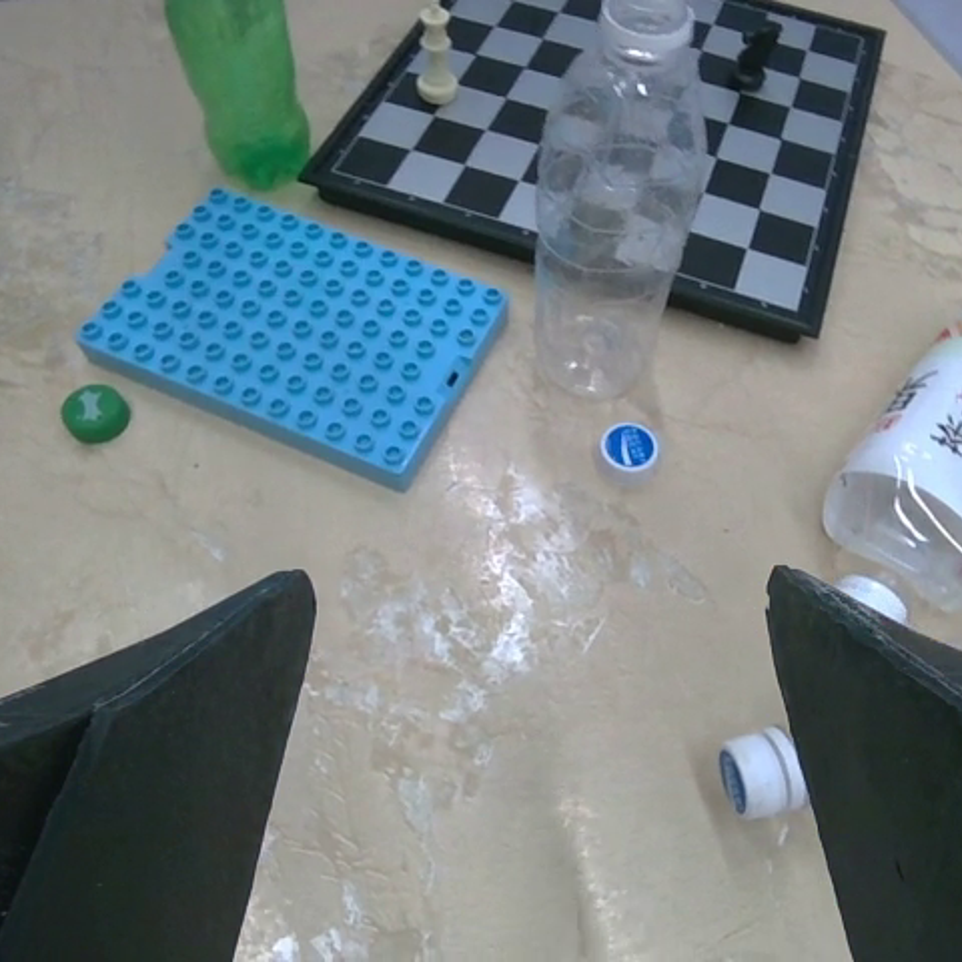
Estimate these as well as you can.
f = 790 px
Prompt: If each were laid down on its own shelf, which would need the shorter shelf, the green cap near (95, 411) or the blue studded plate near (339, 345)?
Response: the green cap

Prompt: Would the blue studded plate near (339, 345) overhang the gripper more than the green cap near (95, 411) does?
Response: yes

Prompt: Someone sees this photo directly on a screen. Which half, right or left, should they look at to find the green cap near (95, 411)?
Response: left

